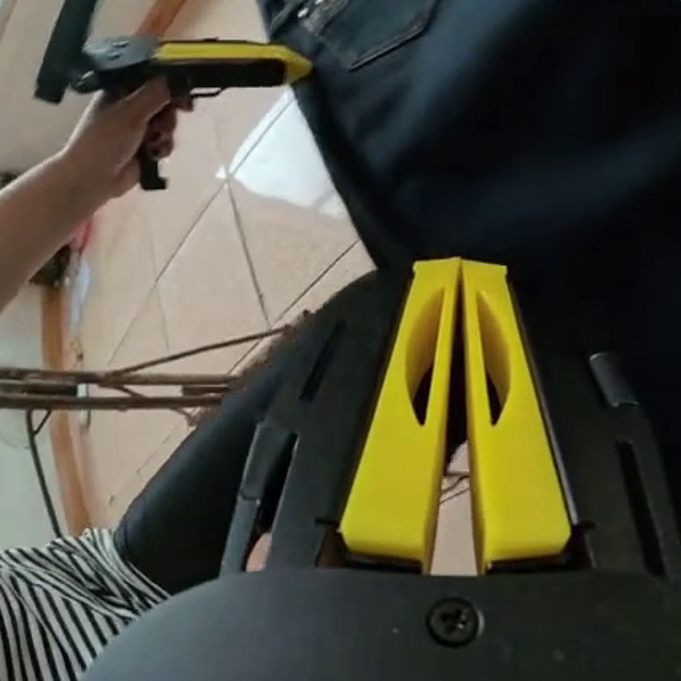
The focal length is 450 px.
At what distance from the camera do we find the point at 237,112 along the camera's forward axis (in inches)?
68.59

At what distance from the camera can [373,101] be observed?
0.345 metres

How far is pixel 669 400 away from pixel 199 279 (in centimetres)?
180.9

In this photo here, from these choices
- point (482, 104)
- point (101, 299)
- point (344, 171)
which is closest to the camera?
point (482, 104)

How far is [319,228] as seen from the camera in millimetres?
1315

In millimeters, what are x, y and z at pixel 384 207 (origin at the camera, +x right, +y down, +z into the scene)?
(32, -104, 342)

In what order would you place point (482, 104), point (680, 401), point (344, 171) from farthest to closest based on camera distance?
point (344, 171), point (482, 104), point (680, 401)

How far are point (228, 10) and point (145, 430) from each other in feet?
7.186

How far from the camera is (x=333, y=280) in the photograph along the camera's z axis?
1254mm

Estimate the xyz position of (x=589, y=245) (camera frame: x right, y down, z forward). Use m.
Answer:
(0.137, -0.051, 0.218)

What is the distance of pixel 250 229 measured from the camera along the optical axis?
157.3cm

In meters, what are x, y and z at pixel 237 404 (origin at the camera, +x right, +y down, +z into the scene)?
(-0.084, 0.052, 0.366)

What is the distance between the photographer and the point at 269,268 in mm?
1476

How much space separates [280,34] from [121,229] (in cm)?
252.7

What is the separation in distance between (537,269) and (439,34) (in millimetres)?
212

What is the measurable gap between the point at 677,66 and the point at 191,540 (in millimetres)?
505

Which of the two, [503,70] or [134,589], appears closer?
[503,70]

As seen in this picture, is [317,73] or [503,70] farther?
[317,73]

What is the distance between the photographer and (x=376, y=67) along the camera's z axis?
0.343 metres

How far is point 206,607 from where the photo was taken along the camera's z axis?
2.18 inches

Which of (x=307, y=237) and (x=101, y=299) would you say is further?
(x=101, y=299)

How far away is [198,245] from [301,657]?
6.377 feet

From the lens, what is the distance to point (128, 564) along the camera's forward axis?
1.269ft
